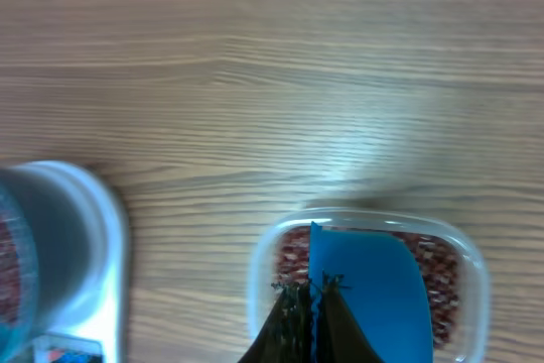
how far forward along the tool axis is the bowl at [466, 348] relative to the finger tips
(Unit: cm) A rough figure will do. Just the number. 8
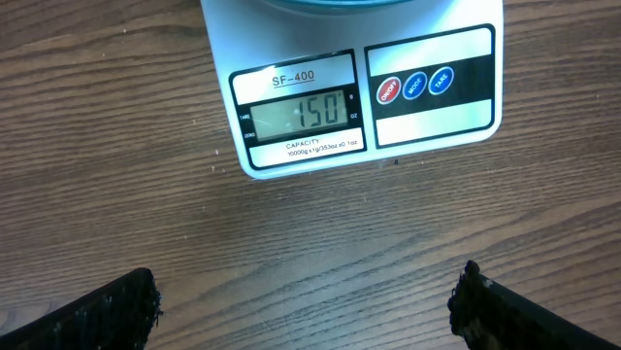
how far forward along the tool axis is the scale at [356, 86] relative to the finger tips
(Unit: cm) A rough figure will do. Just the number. 10
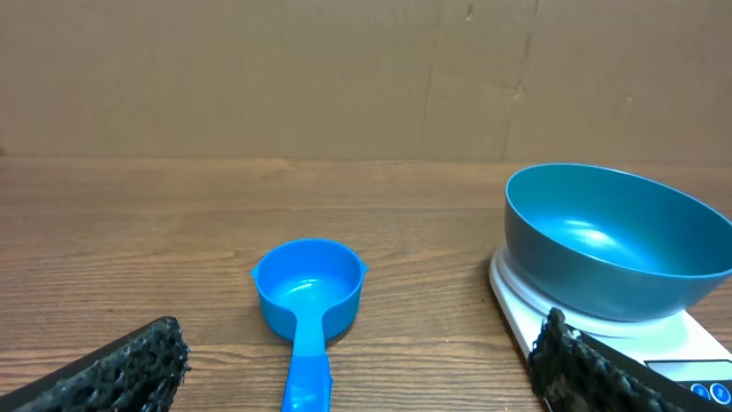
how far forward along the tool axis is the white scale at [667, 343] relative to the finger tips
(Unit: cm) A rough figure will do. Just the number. 14
